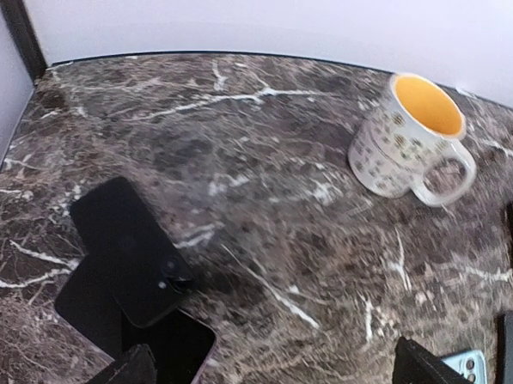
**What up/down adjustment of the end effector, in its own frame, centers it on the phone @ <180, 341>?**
down: 105 mm

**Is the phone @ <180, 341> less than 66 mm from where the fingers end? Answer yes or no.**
no

